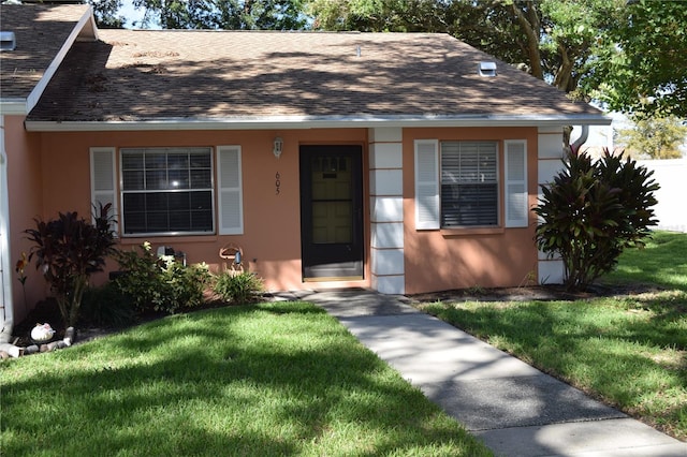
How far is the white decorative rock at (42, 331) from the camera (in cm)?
765.2
